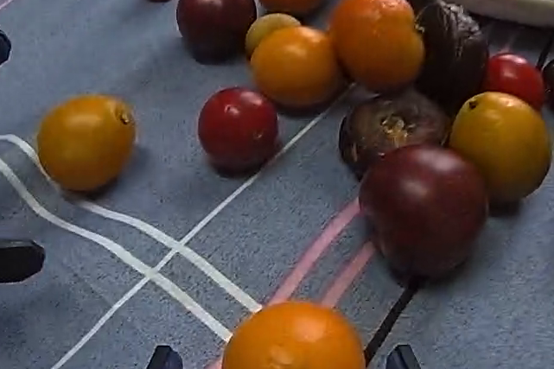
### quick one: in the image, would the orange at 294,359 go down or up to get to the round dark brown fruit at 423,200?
up

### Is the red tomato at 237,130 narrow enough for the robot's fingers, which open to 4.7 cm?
yes

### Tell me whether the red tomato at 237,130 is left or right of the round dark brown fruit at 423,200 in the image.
left

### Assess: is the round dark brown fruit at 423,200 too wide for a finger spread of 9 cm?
no

